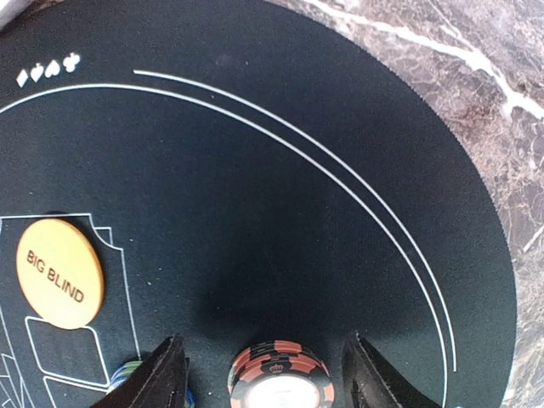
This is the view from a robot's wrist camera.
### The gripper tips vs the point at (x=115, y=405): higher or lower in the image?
Higher

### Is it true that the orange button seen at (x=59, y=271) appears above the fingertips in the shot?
Yes

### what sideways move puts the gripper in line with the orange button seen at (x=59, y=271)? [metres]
Left 0.087 m

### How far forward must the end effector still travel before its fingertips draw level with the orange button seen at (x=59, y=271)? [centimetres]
1.6 cm

